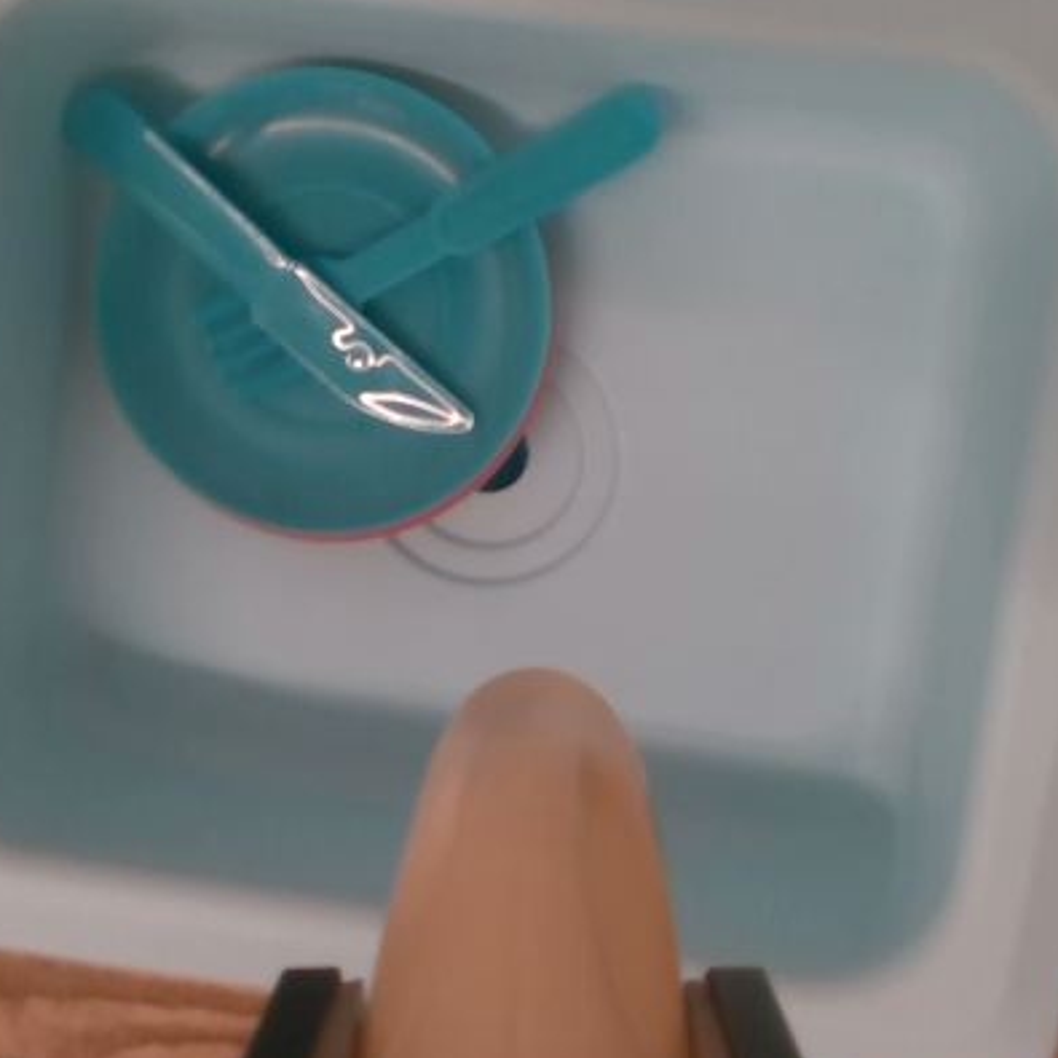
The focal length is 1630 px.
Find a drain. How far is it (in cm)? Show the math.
Pixel: (520, 526)
Edges: (458, 576), (607, 408)
Size in pixels = sqrt((607 - 458)^2 + (576 - 408)^2) = 225 px
Real size: about 5.0 cm
Distance = focal length * real size / size in pixels = 1630 * 5.0 / 225 = 36.2 cm
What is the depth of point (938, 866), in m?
0.315
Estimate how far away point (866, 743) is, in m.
0.359
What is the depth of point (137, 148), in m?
0.341
